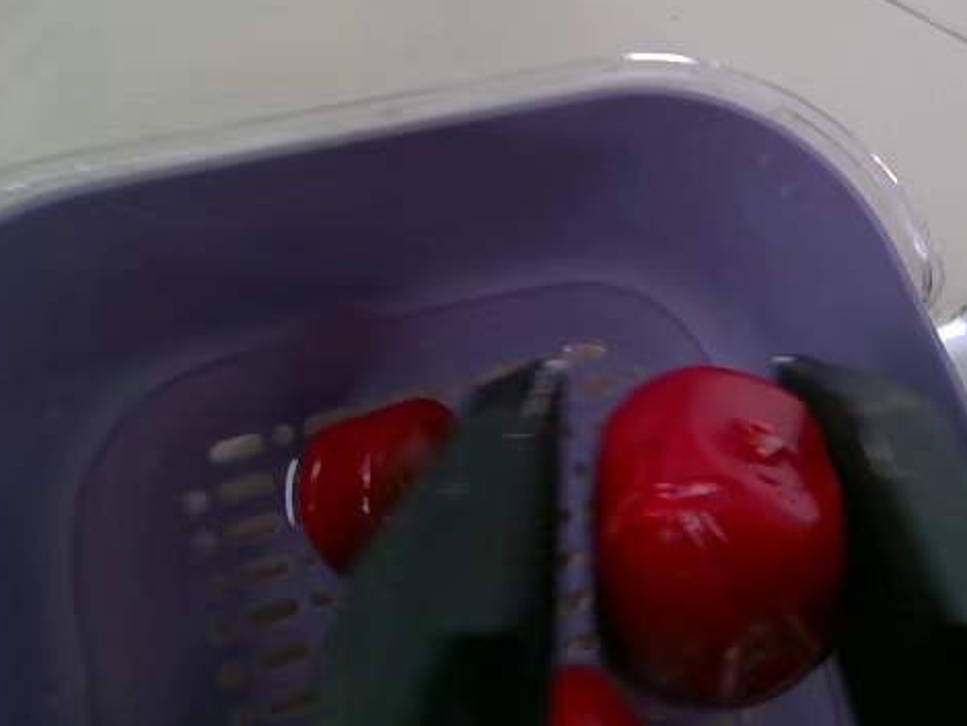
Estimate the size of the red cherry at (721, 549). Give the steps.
True span ≈ 3.1 cm
Endpoints: (721, 369), (721, 702)
Apparent span = 702 − 369 = 333 px
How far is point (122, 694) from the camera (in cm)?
13.7
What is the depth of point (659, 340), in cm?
17.5
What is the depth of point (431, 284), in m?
0.164
